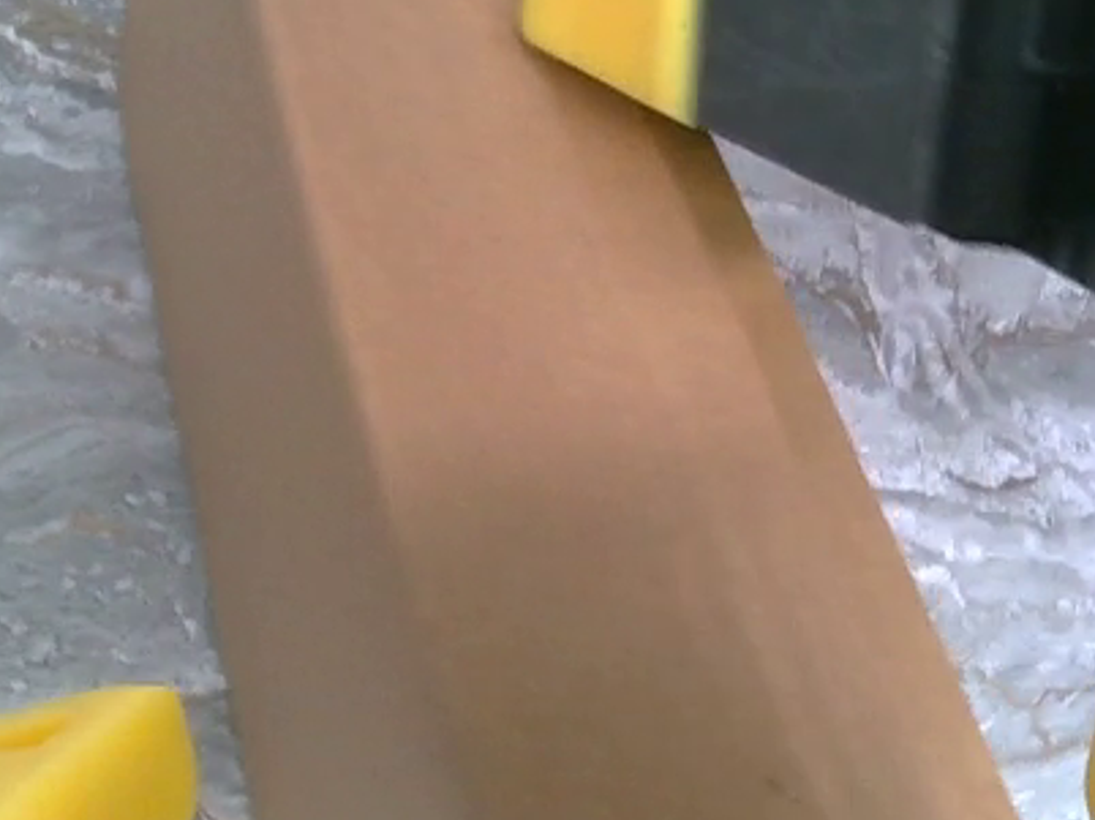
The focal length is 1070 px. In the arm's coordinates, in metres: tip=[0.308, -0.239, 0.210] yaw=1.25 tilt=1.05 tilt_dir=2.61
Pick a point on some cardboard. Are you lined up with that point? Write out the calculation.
Cardboard: pixel (600, 709)
Where the gripper would land, going straight down: (530, 810)
Gap right in the image: about 0.008 m
Gap up in the image: about 0.011 m
Image right, in the arm's axes = (cos(yaw), sin(yaw)) = (cos(1.25), sin(1.25)) = (0.315, 0.949)
Image up, in the arm's axes = (-sin(yaw), cos(yaw)) = (-0.949, 0.315)
Move = gap right * image right + gap up * image up = 0.008 * (0.315, 0.949) + 0.011 * (-0.949, 0.315) = (-0.008, 0.011) m
New position = tip + move = (0.308, -0.239) + (-0.008, 0.011) = (0.300, -0.228) m
Length of the move = sqrt((-0.008)^2 + 0.011^2) = 0.014 m
Lined up (within 0.02 m)? 0.014 < 0.02, so yes
